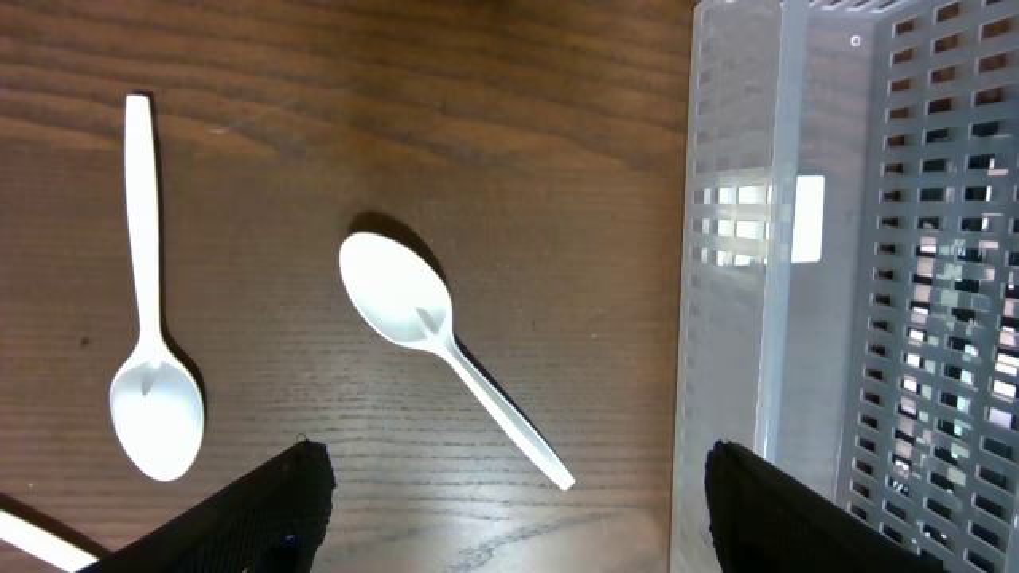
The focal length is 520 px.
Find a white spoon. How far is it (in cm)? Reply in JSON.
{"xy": [398, 292], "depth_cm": 23.1}
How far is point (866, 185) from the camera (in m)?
0.27
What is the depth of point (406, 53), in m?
0.23
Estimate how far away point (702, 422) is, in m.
0.25
